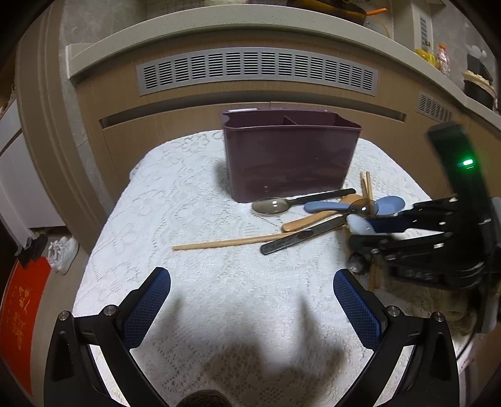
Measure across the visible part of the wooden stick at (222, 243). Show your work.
Actual span ≈ 12.8 cm
Opposite edges: (172, 249), (285, 236)
Apparent span = √((285 − 172)² + (249 − 236)²) = 114 px
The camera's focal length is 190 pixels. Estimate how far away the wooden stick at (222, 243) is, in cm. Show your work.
Depth = focal length × actual span ÷ apparent span = 190 × 12.8 ÷ 114 = 21.3 cm
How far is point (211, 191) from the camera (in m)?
0.28
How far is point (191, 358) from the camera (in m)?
0.12
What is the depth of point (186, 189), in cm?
28.3
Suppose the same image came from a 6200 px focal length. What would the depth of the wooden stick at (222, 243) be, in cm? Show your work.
Depth = focal length × actual span ÷ apparent span = 6200 × 12.8 ÷ 114 = 696.1 cm
